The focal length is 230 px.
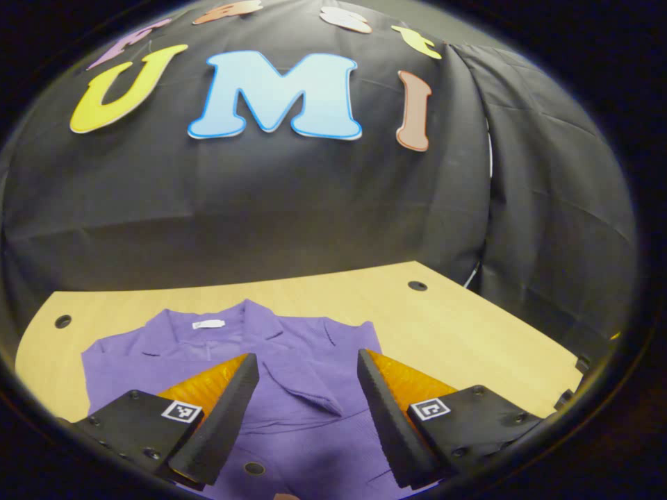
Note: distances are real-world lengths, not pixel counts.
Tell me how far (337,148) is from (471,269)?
77.8 centimetres

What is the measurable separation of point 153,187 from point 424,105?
75.4cm

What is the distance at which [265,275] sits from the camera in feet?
1.726

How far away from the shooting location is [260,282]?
52.2 centimetres

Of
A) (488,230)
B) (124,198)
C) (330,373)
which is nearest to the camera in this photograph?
(330,373)

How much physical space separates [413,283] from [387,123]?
47.2cm

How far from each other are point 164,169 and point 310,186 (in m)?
0.329

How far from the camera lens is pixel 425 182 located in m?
0.613

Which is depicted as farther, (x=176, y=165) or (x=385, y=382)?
(x=176, y=165)

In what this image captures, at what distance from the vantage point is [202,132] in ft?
1.096

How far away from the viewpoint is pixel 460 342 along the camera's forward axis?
31.8 cm

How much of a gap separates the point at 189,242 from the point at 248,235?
13.7 cm

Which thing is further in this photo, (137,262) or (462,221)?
(462,221)

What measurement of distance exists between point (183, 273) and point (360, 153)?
537 mm

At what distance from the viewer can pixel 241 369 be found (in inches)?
4.20

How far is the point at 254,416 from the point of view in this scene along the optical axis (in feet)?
0.521

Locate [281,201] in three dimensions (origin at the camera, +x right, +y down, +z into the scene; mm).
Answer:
(-111, -121, 466)

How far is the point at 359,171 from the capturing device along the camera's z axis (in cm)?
51.0

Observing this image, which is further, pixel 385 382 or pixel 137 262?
pixel 137 262

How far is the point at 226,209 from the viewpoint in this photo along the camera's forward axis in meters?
0.422

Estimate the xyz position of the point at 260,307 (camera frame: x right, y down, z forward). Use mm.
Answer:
(-123, 112, 355)

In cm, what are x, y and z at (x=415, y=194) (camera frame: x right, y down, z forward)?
(24.9, -18.8, 61.5)

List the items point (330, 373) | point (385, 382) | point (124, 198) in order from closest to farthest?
point (385, 382) < point (330, 373) < point (124, 198)
